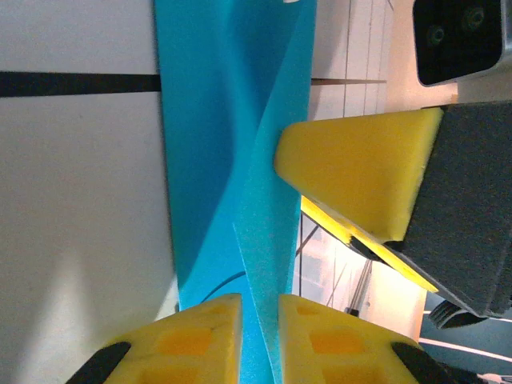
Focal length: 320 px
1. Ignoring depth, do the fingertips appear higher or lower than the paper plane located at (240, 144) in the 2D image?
lower
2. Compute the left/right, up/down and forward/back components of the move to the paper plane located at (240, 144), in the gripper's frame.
0.7cm left, 3.9cm up and 3.7cm forward
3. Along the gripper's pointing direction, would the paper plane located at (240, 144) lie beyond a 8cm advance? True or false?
false
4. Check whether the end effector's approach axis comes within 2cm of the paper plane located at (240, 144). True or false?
false
